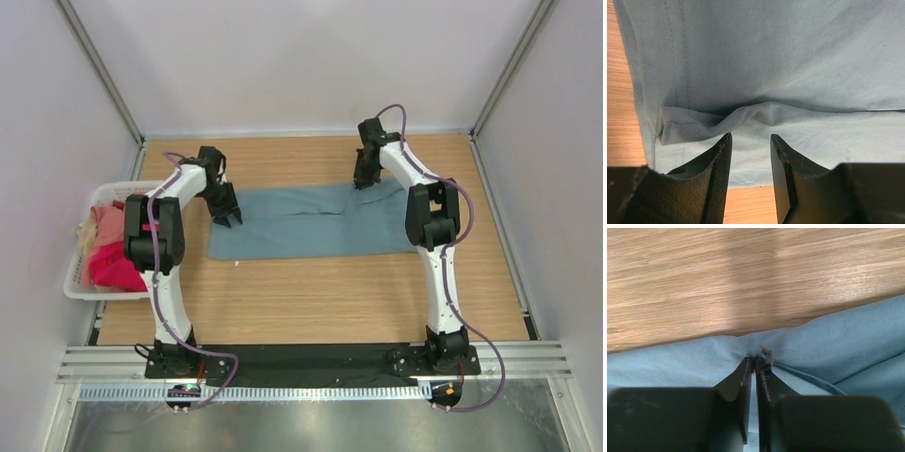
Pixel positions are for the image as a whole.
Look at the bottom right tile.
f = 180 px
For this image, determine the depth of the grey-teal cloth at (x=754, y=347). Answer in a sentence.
The distance between the camera and the grey-teal cloth at (x=754, y=347) comes out to 14.5 cm.
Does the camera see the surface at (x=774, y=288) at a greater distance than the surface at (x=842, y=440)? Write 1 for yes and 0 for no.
1
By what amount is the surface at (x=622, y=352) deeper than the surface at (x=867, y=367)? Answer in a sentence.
From the viewpoint, the surface at (x=622, y=352) is farther than the surface at (x=867, y=367) by approximately 4.5 cm.
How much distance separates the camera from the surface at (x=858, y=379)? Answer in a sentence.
Relative to the camera, the surface at (x=858, y=379) sits at a depth of 13.6 cm.
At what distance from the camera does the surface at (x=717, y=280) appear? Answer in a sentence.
Along the camera's viewing axis, the surface at (x=717, y=280) is 13.1 cm out.
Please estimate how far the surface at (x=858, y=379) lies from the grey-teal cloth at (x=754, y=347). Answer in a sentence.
The segment joining the surface at (x=858, y=379) and the grey-teal cloth at (x=754, y=347) has a length of 8.3 cm.
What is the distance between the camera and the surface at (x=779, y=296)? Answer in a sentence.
The surface at (x=779, y=296) sits 13.0 cm from the camera.
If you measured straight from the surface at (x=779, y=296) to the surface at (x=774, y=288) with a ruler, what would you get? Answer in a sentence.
The distance separating the surface at (x=779, y=296) and the surface at (x=774, y=288) is roughly 0.7 cm.
